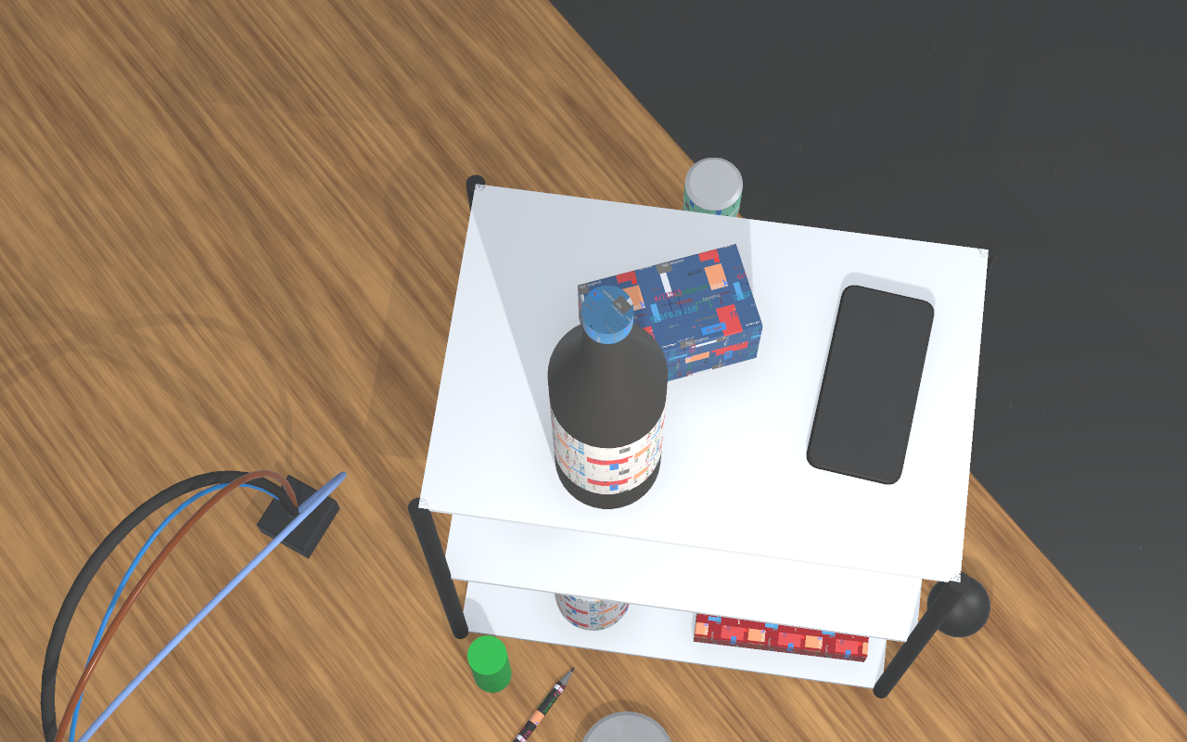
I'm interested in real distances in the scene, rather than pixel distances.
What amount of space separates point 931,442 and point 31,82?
1.05 meters

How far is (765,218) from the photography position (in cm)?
292.2

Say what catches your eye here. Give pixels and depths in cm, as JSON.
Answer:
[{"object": "cylinder", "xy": [490, 663], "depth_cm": 174.5}, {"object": "phone", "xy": [871, 385], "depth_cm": 145.4}]

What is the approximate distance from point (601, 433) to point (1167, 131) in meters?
1.94

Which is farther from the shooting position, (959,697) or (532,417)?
(959,697)

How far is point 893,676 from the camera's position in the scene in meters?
1.72

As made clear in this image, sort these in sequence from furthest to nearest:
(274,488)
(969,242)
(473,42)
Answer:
(969,242), (473,42), (274,488)

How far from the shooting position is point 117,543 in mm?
1539

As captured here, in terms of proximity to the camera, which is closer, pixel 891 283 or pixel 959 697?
pixel 891 283

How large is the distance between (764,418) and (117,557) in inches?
28.15

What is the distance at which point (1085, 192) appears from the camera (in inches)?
115.43

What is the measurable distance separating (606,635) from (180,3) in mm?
786

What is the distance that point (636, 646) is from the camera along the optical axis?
1.83 metres

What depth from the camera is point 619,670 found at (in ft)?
6.01

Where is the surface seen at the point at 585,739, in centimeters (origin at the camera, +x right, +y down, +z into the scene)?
(-0.7, 32.6, 177.9)

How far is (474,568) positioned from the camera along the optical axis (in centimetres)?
163.9

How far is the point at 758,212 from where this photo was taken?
292.5 cm

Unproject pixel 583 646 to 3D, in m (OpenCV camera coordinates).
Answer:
(-0.009, 0.251, 1.834)
